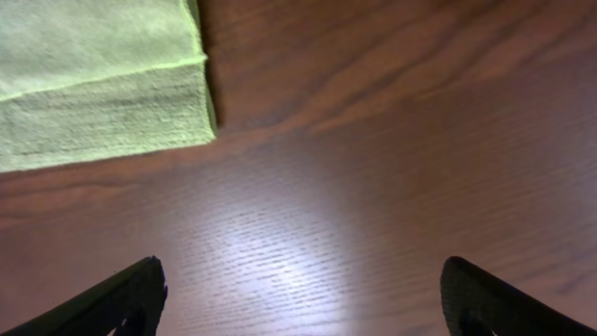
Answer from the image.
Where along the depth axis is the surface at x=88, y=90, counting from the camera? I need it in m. 0.224 m
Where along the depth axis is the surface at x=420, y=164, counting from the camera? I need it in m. 0.224 m
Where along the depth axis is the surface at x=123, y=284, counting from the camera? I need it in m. 0.075 m
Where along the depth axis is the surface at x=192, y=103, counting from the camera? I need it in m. 0.216 m
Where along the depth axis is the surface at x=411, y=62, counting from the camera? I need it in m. 0.206 m
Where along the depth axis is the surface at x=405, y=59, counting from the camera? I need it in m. 0.206 m
